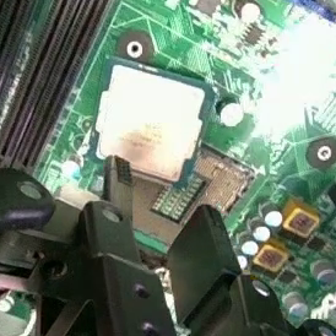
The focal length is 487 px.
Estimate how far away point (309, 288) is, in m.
0.203
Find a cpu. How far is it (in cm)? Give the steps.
Pixel: (155, 130)
Edges: (98, 106), (201, 137)
Span in the image = √((201 − 98)² + (137 − 106)²) = 108 px
Real span ≈ 3.6 cm
Depth = focal length × real span / span in the image = 487 × 3.6 / 108 = 16.2 cm
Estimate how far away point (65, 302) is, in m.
0.106
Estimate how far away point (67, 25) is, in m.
0.147
